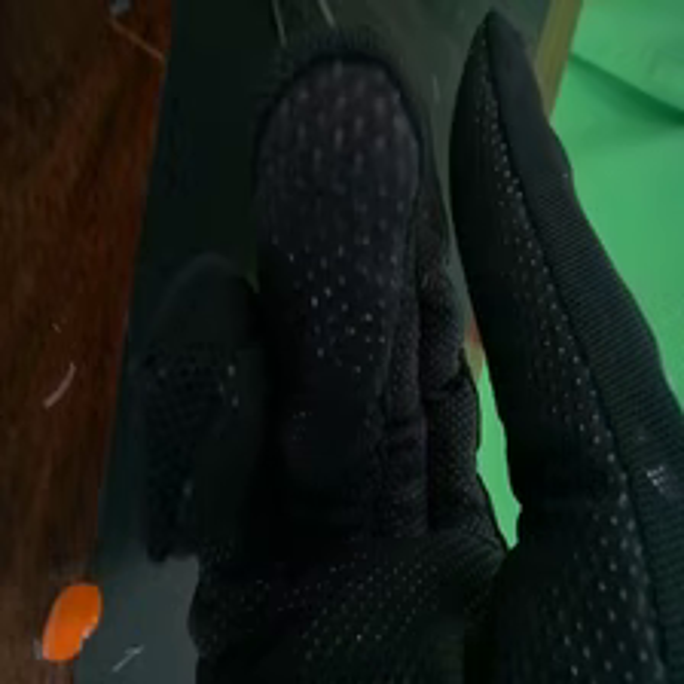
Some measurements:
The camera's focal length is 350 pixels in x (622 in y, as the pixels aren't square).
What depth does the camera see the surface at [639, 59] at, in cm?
Somewhere near 97.8 centimetres.
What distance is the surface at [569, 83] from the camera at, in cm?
110.7 centimetres.
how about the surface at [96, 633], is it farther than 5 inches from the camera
no
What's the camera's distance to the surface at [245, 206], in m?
The depth is 0.099 metres.
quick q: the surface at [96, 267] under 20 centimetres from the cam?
yes
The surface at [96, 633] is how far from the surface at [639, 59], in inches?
About 53.6 inches apart.
